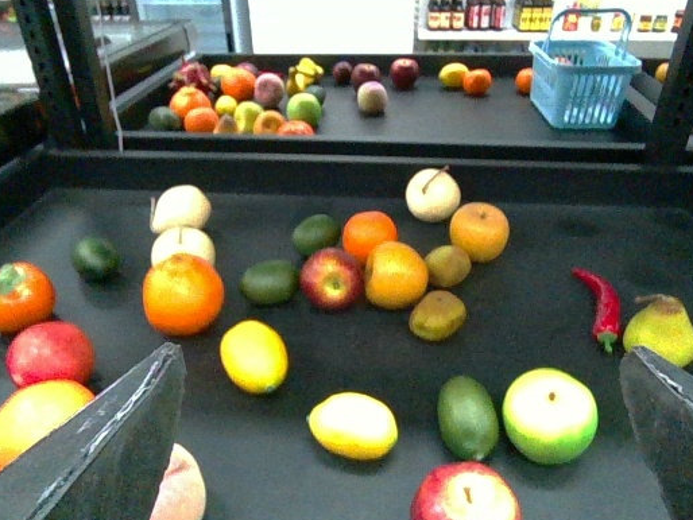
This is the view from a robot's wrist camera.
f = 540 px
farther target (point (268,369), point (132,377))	Point (268,369).
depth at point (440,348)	656 mm.
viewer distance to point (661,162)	1003 mm.
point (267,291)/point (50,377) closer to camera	Point (50,377).
